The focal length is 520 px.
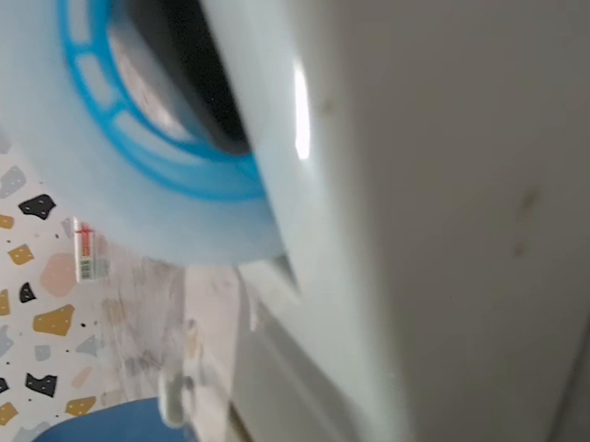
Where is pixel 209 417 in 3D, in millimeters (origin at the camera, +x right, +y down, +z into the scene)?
(-13, 28, 81)

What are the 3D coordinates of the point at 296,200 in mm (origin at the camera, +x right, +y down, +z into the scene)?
(0, -2, 51)

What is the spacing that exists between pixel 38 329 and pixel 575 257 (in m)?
0.790

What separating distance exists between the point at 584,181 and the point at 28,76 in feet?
0.183

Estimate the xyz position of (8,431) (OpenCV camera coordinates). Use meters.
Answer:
(-0.392, 0.271, 0.729)

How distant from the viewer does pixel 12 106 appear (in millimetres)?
47

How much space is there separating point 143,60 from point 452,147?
0.099ft

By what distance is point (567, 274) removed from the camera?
60 millimetres

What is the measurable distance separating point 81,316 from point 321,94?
78.9 cm

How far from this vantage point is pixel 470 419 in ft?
0.208

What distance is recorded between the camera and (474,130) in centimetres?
4.7

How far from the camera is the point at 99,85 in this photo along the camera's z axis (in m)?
0.049

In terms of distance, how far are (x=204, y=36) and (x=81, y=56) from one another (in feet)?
0.037

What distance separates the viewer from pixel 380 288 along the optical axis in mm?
51

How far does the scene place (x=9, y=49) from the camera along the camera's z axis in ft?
0.149

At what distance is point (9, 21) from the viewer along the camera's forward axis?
0.045 metres

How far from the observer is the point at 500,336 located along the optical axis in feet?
0.195
